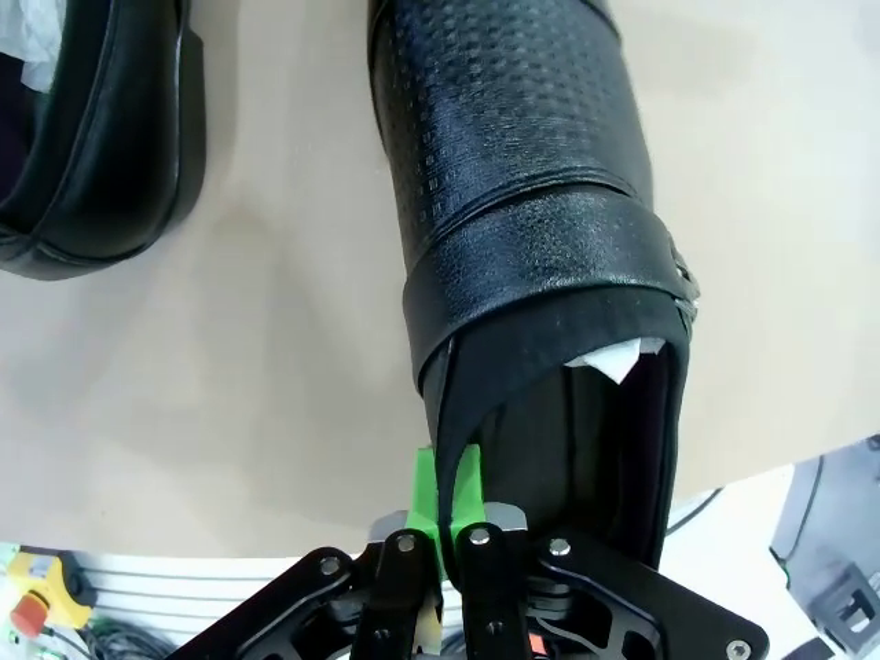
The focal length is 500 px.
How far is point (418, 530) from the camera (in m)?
0.106
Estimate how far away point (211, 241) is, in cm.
17.5
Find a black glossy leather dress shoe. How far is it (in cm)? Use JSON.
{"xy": [542, 257], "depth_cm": 9.8}
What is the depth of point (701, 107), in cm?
17.2
